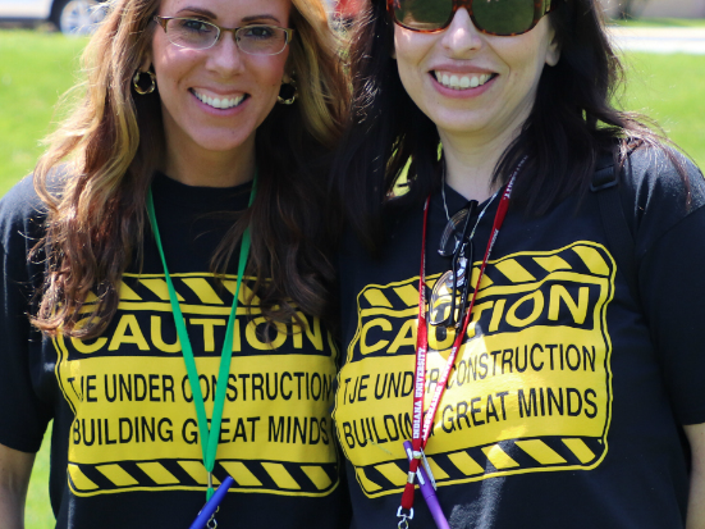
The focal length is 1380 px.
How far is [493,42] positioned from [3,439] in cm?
109

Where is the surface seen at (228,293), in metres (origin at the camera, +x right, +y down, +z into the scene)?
(-0.21, 0.05, 2.40)

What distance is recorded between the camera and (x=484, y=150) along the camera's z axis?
2327 mm

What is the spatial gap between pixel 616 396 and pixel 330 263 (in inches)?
24.3

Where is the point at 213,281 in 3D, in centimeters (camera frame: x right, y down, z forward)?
(-24, 3, 241)

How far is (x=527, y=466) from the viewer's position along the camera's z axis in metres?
2.04

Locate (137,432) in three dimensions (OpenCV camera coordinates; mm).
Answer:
(-360, 280, 2334)

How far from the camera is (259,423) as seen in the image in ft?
7.70

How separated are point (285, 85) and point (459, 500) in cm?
94

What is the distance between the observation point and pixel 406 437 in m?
2.15

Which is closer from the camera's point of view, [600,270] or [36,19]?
[600,270]

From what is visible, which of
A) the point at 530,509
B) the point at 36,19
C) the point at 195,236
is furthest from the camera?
the point at 36,19

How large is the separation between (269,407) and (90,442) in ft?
1.00

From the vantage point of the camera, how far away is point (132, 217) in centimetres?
242

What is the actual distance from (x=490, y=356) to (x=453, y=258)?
0.19 meters

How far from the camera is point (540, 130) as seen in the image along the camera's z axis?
229 cm

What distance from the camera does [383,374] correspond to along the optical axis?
2212 millimetres

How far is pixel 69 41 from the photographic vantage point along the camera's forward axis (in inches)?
605

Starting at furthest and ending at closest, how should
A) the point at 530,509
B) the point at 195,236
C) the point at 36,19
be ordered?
the point at 36,19 > the point at 195,236 > the point at 530,509

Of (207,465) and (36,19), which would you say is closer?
(207,465)

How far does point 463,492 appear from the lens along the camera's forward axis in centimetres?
208

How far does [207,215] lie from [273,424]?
1.30 ft
